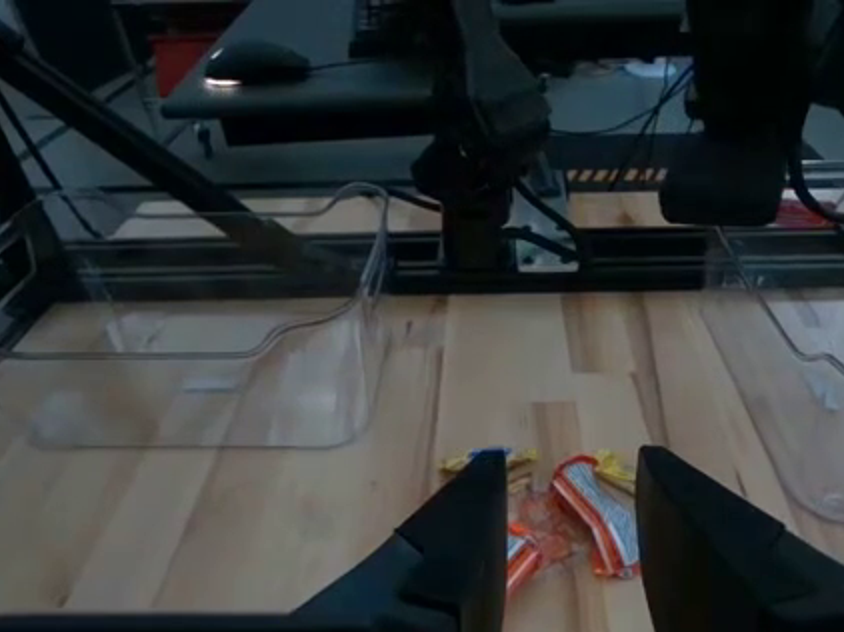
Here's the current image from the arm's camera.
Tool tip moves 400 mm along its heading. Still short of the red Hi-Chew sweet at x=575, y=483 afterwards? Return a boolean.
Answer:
False
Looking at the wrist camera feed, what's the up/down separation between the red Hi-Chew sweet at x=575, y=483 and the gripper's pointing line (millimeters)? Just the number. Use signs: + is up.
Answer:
-134
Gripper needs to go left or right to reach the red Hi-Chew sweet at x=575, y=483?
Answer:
right
